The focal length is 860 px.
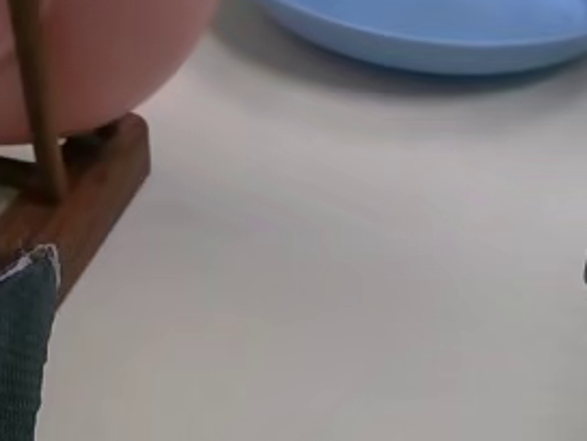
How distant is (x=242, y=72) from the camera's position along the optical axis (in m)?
0.361

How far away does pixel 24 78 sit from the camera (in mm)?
231

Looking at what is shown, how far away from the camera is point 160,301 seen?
0.256 metres

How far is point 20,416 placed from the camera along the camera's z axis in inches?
3.49

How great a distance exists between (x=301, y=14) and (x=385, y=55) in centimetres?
4.0

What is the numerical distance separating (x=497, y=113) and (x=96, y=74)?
174mm

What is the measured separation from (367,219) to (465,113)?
0.272 feet

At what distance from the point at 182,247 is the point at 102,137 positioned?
1.89 inches

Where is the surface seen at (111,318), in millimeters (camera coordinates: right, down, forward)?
(-54, 29, 249)

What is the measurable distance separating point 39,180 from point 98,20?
2.16 inches

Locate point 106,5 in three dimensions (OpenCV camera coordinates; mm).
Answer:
(-50, -57, 224)

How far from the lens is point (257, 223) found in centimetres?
28.6

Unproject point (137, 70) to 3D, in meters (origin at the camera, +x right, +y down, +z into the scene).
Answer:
(-0.045, -0.044, 0.245)

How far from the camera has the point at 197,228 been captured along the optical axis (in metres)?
0.283

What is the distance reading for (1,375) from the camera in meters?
0.083

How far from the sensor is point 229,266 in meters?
0.268

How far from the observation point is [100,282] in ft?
0.853
